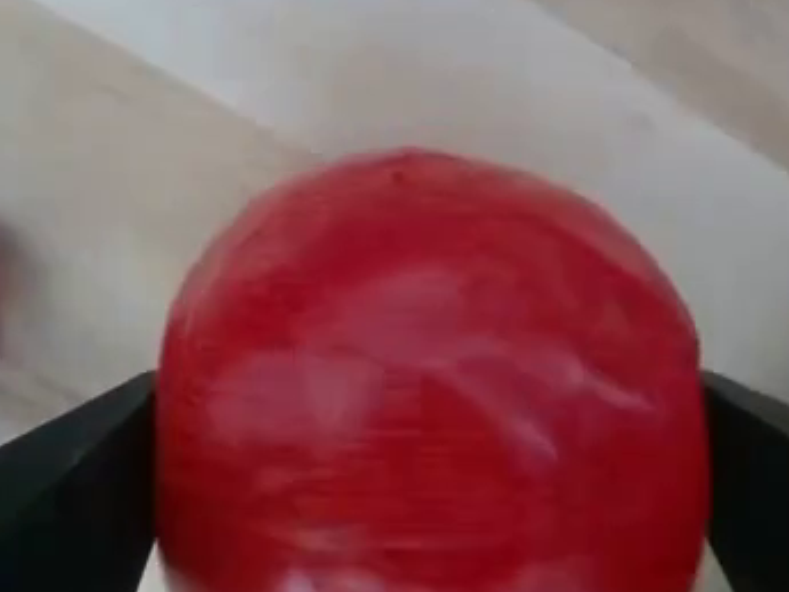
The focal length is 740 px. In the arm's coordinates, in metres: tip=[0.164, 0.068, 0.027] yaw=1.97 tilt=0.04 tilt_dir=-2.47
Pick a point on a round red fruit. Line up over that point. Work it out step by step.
Round red fruit: at (431, 410)
Where the gripper would land: (424, 400)
Offset right in the picture ≈ -0.002 m
Offset up in the picture ≈ 0.014 m
Picture right, in the arm's axes = (cos(yaw), sin(yaw)) = (cos(1.97), sin(1.97)) = (-0.389, 0.921)
Picture up, in the arm's axes = (-sin(yaw), cos(yaw)) = (-0.921, -0.389)
Move = offset right × picture right + offset up × picture up = -0.002 × (-0.389, 0.921) + 0.014 × (-0.921, -0.389) = (-0.012, -0.007) m
New position = tip + move = (0.164, 0.068) + (-0.012, -0.007) = (0.152, 0.061) m
Length of the move = √((-0.012)² + (-0.007)²) = 0.014 m
Lined up before the move (within 0.02 m)? 0.014 < 0.02, so yes
